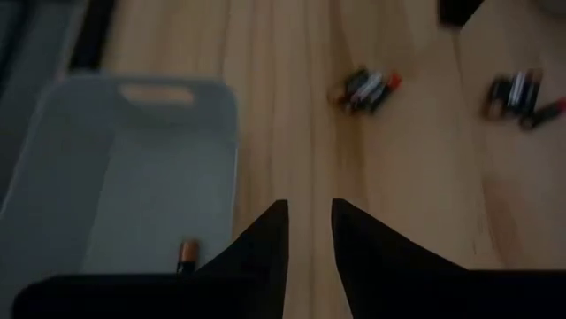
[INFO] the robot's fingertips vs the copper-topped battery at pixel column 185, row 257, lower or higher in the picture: higher
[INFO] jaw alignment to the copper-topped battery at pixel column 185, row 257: left by 9.2 centimetres, then down by 9.8 centimetres
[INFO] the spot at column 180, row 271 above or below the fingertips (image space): below
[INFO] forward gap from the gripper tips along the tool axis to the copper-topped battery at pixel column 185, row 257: 9.6 centimetres
